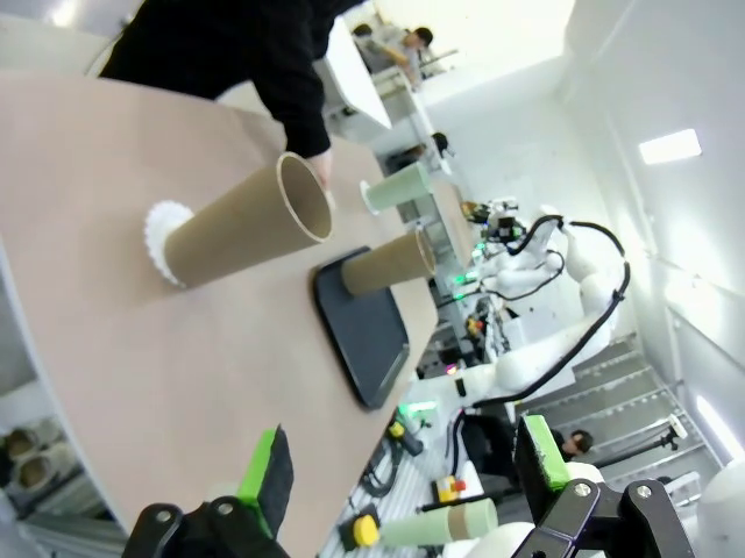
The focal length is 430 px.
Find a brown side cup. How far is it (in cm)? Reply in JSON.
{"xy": [246, 238], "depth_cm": 35.5}
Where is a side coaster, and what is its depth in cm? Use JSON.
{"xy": [163, 231], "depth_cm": 40.2}
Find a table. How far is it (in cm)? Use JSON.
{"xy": [116, 349], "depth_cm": 31.0}
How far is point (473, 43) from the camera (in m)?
3.892
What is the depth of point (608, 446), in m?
3.535
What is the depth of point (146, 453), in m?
0.297
